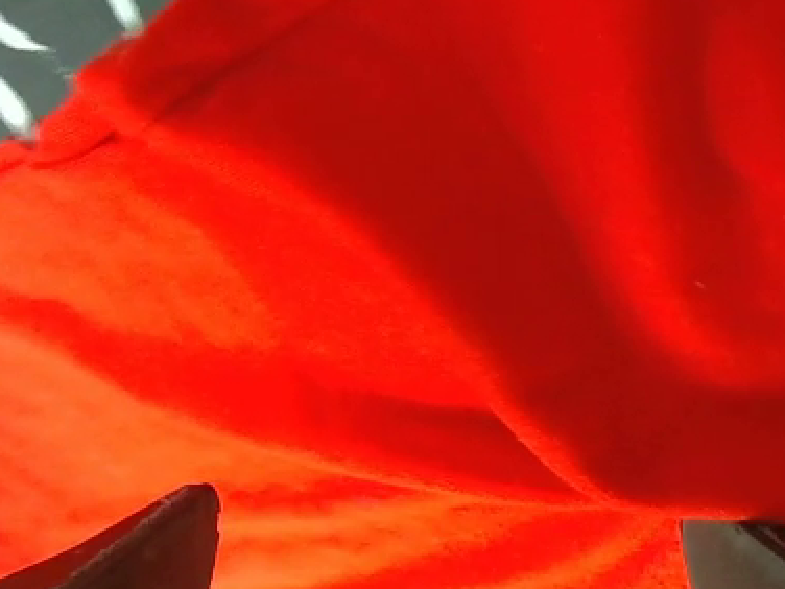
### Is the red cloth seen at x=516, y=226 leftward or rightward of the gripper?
right

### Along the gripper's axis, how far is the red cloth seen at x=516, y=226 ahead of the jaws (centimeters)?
roughly 1.7 cm

